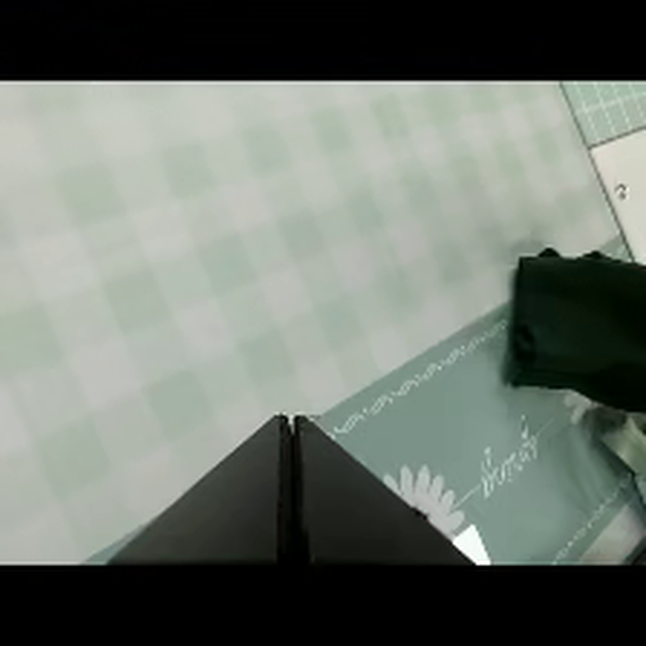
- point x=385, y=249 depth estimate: 24.2 inches.
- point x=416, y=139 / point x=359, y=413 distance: 11.2 inches.
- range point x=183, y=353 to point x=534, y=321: 14.3 inches.
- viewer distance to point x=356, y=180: 24.1 inches.
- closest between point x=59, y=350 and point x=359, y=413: Point x=59, y=350.
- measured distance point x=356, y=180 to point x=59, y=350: 12.1 inches.
